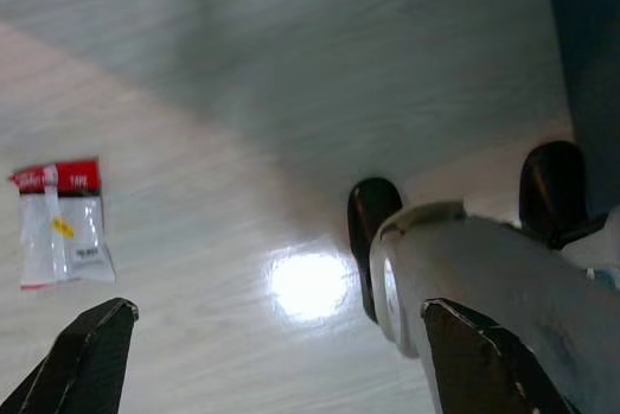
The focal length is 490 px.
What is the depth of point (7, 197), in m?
0.642
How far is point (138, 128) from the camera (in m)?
0.609
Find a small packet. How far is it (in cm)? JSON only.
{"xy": [61, 193], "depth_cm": 62.6}
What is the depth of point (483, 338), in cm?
8.5
